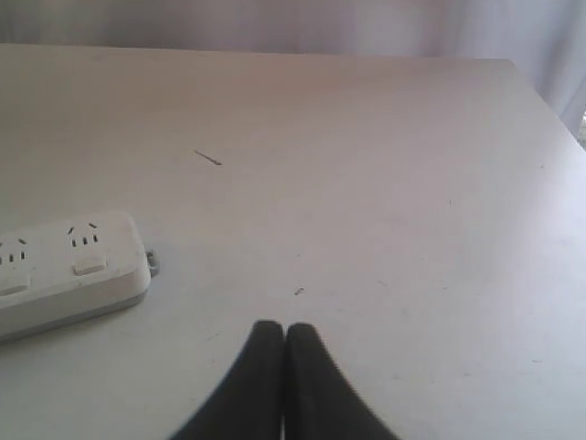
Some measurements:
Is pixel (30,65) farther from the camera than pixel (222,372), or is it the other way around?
pixel (30,65)
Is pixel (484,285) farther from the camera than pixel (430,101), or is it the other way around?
pixel (430,101)
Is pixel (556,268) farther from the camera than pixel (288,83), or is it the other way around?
pixel (288,83)
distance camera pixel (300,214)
about 41.1 centimeters
